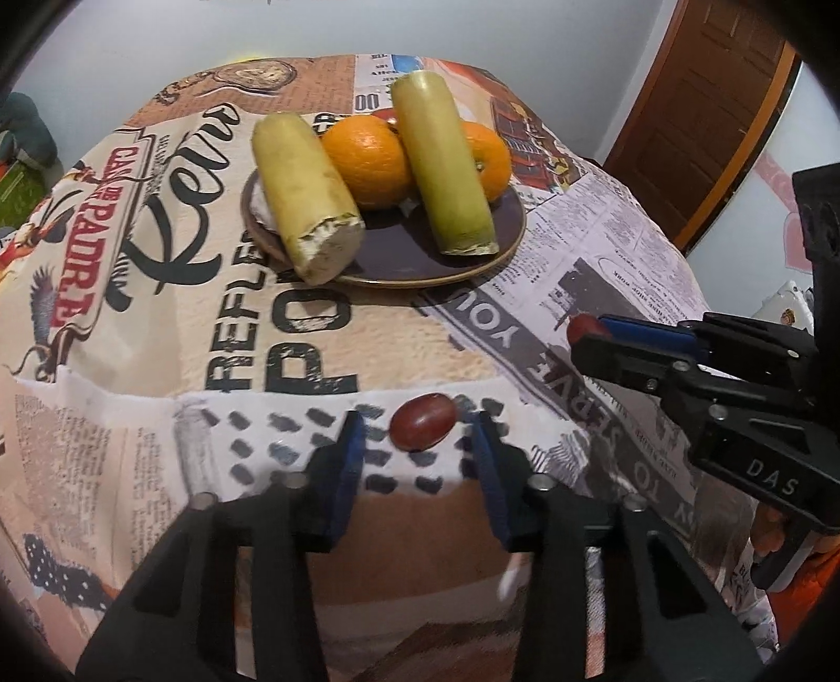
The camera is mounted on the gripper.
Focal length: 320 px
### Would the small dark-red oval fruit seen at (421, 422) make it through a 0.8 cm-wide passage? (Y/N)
N

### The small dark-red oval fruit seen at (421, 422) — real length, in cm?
2.8

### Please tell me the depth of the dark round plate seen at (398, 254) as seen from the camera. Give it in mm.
178

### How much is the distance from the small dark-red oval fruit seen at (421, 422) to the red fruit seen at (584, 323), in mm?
82

